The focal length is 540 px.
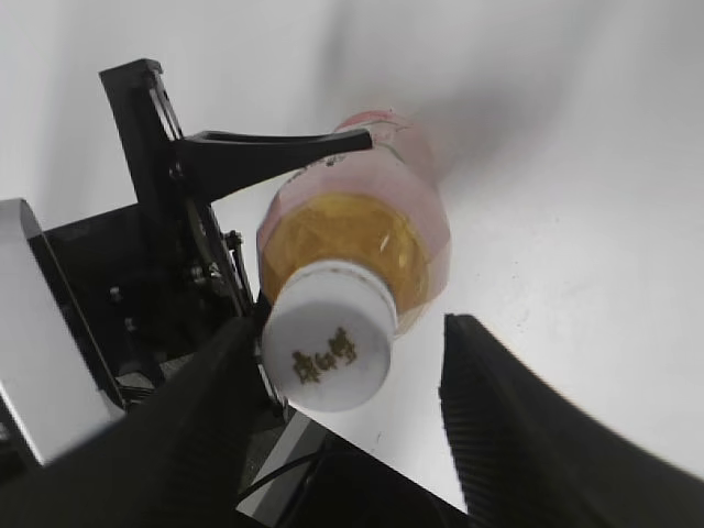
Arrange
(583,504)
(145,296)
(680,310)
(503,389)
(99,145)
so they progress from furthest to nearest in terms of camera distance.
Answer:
(99,145), (680,310), (145,296), (503,389), (583,504)

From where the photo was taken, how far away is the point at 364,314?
0.128m

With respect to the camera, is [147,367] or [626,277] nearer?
[147,367]

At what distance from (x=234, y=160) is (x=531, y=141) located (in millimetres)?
180

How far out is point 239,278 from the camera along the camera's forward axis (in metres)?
0.244

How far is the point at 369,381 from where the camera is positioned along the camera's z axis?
12.9 centimetres

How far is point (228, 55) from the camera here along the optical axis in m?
0.397

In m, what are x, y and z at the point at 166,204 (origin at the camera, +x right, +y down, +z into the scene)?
(-0.073, -0.015, 0.210)

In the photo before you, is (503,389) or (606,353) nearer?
(503,389)

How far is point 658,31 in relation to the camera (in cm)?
26.8

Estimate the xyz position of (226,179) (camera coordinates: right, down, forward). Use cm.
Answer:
(-5.1, -2.5, 21.2)

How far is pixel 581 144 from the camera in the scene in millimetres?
295

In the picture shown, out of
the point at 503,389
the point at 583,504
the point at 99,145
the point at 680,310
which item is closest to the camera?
the point at 583,504

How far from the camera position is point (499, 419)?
0.081 metres

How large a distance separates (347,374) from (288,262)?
0.044 m

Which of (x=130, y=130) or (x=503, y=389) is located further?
(x=130, y=130)

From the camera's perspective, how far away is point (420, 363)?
34.2 cm

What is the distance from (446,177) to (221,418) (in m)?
0.270

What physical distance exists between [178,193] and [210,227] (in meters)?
0.018

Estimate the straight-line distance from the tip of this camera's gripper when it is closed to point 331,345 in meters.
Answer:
0.008

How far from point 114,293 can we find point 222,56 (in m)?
0.257

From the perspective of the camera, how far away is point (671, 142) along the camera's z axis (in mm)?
273

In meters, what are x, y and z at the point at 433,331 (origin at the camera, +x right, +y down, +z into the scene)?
(0.050, 0.055, 0.339)

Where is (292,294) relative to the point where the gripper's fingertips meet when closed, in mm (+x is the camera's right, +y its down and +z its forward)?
(-14, -13, 10)

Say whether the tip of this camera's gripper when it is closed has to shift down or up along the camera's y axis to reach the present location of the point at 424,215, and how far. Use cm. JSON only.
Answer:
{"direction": "up", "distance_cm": 3.5}

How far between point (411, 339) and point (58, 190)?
0.356 metres

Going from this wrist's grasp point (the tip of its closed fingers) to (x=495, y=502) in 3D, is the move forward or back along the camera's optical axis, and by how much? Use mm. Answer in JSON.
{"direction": "back", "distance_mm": 37}
